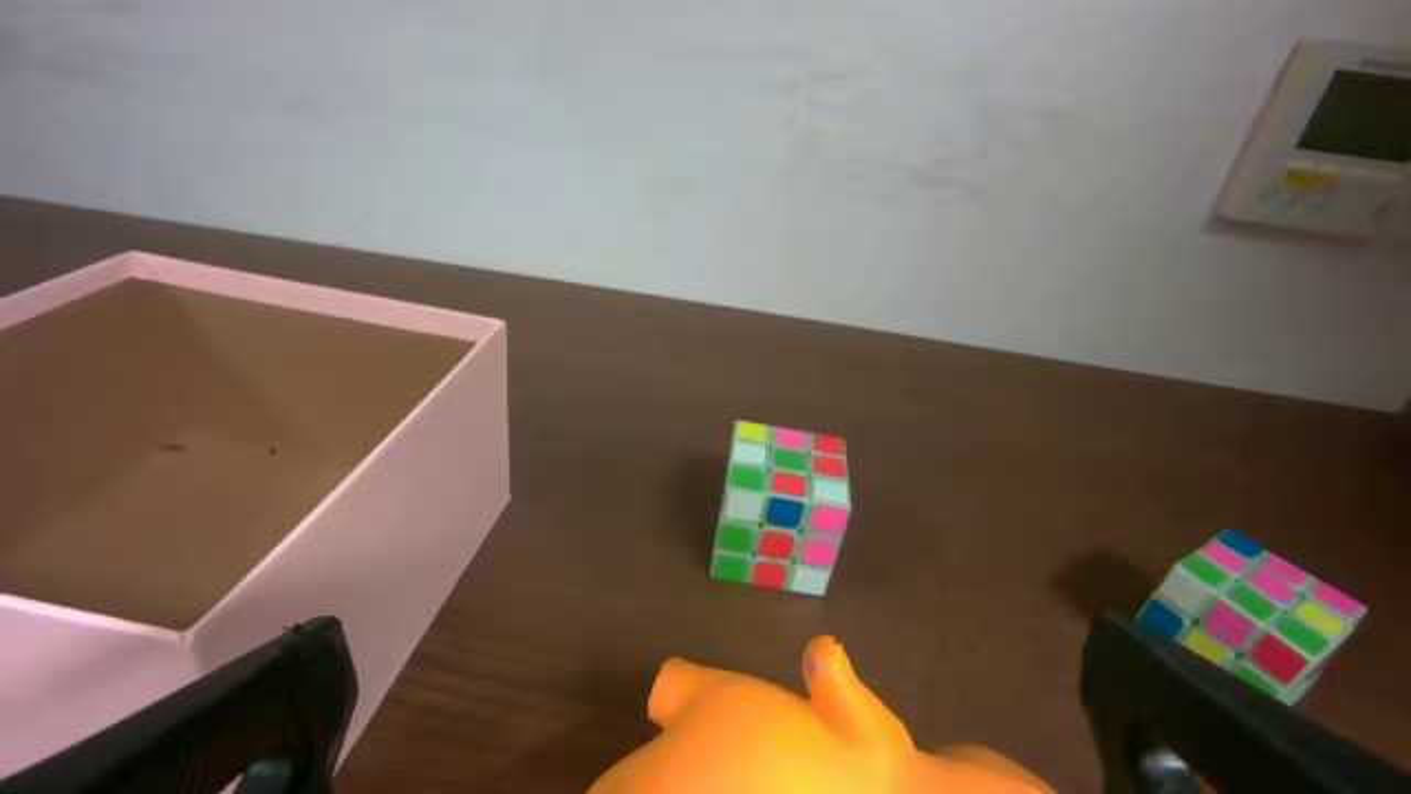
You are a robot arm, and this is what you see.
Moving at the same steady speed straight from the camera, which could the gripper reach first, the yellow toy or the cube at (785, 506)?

the yellow toy

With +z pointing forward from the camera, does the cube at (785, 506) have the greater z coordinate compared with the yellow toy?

yes

